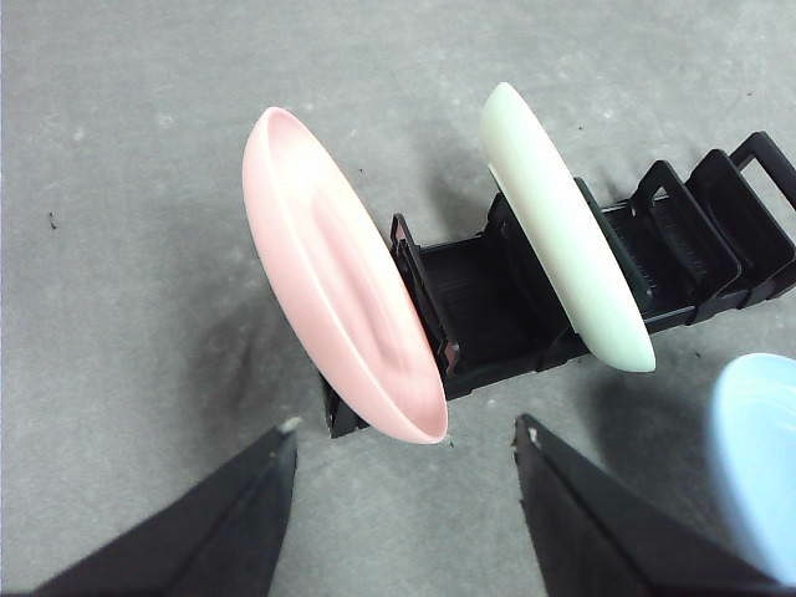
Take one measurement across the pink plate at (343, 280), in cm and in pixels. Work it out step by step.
Actual span ~ 16.5 cm
Opposite edges: (256, 122), (417, 443)
Span in the image = sqrt((417 - 256)**2 + (443 - 122)**2) = 359 px
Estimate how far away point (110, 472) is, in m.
0.34
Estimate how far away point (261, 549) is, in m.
0.10
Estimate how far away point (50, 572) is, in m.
0.31
